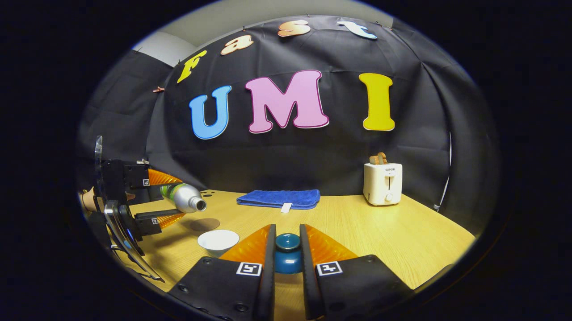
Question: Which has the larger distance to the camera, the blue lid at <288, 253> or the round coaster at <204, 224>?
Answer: Probably the round coaster.

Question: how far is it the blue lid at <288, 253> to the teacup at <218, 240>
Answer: About 7.1 in.

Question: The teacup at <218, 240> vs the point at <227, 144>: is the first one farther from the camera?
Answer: no

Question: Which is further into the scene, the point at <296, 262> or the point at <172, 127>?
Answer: It's the point at <172, 127>.

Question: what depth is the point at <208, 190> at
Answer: I'd estimate 35.3 in.

